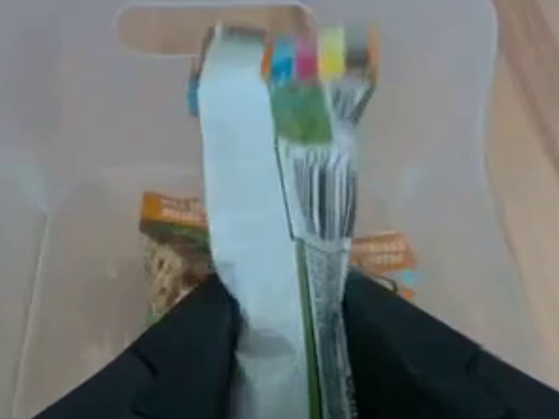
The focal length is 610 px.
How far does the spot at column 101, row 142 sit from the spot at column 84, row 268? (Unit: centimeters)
It's about 4.5 cm.
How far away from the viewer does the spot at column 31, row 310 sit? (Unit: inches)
About 7.5 in.
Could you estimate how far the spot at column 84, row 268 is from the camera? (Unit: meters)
About 0.198 m.
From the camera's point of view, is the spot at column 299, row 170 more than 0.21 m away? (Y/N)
N
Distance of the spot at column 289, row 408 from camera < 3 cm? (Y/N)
N
